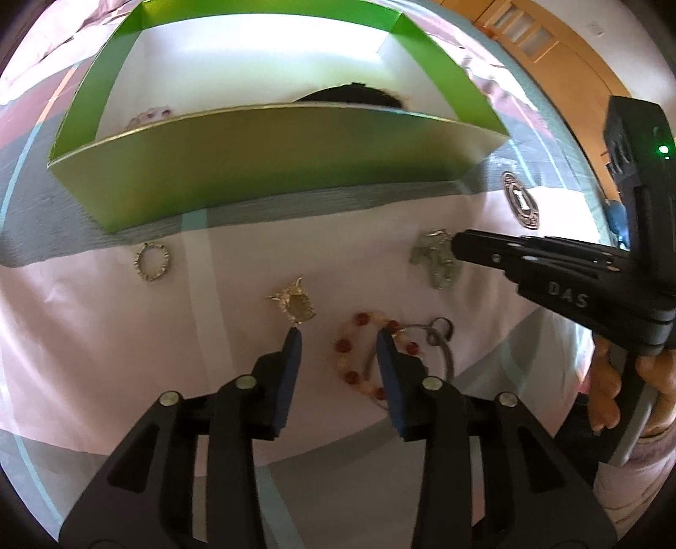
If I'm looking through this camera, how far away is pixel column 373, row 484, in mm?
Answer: It's roughly 120 millimeters from the lens.
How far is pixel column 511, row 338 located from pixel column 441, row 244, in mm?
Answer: That's roughly 113 millimeters.
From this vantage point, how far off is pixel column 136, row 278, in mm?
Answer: The camera is 110 millimeters from pixel column 136, row 278.
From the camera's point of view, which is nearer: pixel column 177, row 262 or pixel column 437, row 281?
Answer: It's pixel column 177, row 262.
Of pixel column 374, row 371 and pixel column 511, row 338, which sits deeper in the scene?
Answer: Pixel column 511, row 338 is further away.
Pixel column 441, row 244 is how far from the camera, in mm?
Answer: Its depth is about 182 millimeters.
